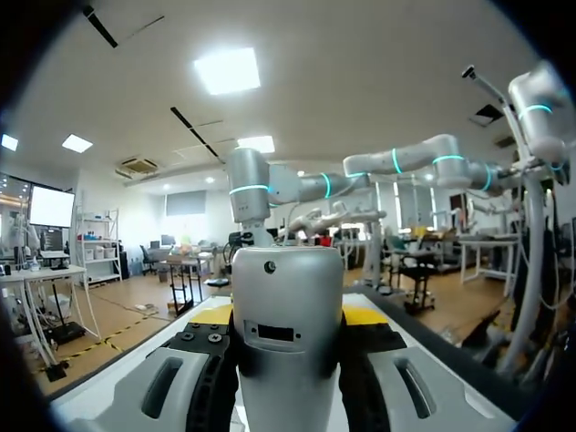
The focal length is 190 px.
* **dist the surface at (427,338) to the pale ceiling located at (377,79) (metres):** 2.39
* **Distance (the surface at (186,208), the surface at (317,86)) (metres):** 4.51
* **the surface at (406,201) depth (from camera) (metres):** 4.30
* **the pale ceiling located at (377,79) depth estimate (metres):** 1.63
* **the surface at (317,86) depth (metres):** 1.86
